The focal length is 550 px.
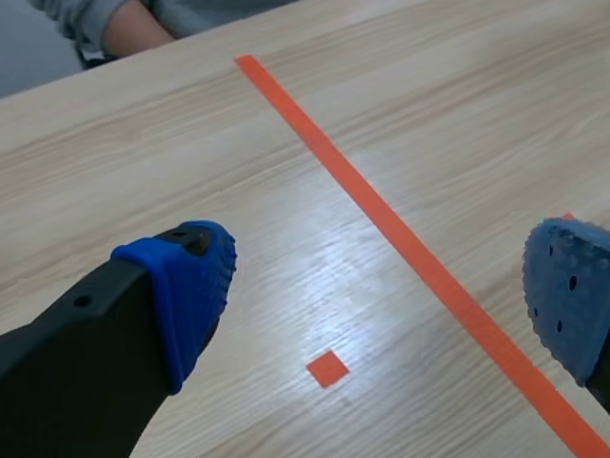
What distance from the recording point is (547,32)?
1.871 ft

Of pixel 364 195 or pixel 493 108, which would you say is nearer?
pixel 364 195

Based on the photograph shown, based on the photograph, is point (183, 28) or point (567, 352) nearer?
point (567, 352)

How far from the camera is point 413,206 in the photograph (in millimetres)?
428

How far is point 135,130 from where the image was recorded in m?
0.495

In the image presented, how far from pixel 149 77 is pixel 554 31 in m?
0.426

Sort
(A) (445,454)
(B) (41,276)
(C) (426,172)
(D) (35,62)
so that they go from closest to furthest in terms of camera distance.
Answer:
(A) (445,454) → (B) (41,276) → (C) (426,172) → (D) (35,62)

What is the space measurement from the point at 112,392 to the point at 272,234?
327mm

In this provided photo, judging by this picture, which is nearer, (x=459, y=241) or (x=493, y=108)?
(x=459, y=241)

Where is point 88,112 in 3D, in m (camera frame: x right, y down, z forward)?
(-0.198, -0.107, 0.512)

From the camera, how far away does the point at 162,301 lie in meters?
0.100

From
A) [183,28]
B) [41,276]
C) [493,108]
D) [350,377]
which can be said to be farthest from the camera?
[183,28]

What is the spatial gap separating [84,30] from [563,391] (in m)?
0.694

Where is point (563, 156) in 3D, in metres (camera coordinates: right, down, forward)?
(0.221, -0.062, 0.456)

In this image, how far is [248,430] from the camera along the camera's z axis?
1.072 feet

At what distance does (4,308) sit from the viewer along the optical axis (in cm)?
38.7

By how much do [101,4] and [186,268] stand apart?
27.54 inches

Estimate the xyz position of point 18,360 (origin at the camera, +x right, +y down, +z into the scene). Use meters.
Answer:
(-0.036, 0.017, 0.071)

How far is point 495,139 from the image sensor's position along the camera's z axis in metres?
0.472

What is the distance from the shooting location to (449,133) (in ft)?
1.571

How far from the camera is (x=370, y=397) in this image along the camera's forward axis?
335 mm

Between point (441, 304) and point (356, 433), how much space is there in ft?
0.349

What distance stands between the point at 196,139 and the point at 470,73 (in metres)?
0.272
